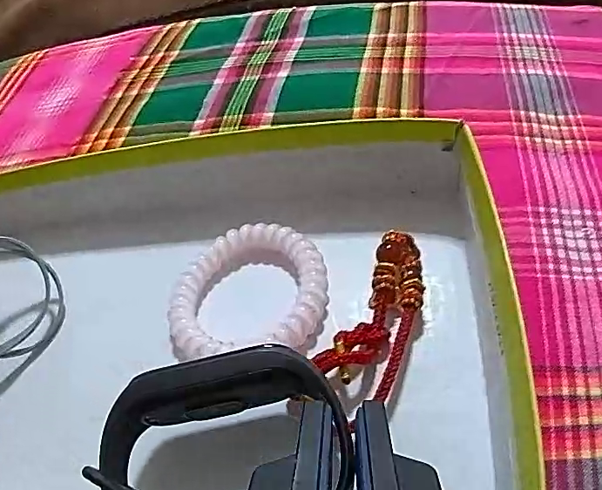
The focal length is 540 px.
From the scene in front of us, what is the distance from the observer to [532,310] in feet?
0.511

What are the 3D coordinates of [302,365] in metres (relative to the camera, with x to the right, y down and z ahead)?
(0.000, 0.029, 0.126)

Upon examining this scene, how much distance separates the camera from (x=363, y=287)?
0.560 ft

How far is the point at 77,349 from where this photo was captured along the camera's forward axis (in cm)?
17.5

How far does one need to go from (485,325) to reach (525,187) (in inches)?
2.72

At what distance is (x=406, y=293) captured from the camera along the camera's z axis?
0.155m

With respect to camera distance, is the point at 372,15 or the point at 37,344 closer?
the point at 37,344

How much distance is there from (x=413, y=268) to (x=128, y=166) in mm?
112

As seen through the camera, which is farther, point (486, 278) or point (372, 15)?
point (372, 15)

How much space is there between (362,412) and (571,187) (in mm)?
131

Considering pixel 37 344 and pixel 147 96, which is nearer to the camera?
pixel 37 344

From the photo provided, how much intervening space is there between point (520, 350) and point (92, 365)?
0.440 ft

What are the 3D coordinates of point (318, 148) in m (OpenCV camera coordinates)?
(0.006, -0.033, 0.183)

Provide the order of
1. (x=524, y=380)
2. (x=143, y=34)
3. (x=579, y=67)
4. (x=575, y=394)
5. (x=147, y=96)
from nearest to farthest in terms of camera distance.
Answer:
(x=524, y=380) < (x=575, y=394) < (x=579, y=67) < (x=147, y=96) < (x=143, y=34)

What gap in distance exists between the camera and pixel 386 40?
0.896 ft

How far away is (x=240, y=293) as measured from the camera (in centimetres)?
17.7

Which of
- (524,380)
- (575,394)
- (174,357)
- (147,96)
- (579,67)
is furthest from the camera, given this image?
(147,96)

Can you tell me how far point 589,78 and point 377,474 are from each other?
0.229 metres

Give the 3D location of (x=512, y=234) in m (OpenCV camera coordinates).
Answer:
(0.073, -0.004, 0.176)

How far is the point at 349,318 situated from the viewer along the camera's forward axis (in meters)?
0.164

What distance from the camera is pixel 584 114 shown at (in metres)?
0.212

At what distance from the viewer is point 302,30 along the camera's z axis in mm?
296
